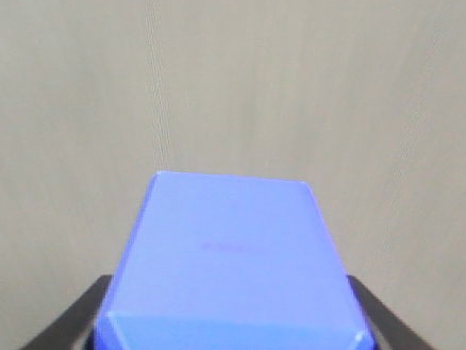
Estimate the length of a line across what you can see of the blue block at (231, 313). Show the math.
Real size ≈ 4.6 cm
Edges: (99, 313), (361, 313)
Size in the image = 361 − 99 = 262 px
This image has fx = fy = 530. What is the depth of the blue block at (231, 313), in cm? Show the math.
Distance = focal length × real size ÷ size in the image = 530 × 4.6 ÷ 262 = 9.3 cm
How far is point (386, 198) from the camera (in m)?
0.345
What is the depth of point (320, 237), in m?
0.126
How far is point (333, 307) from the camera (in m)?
0.095
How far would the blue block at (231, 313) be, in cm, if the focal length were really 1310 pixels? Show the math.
Distance = focal length × real size ÷ size in the image = 1310 × 4.6 ÷ 262 = 23.0 cm
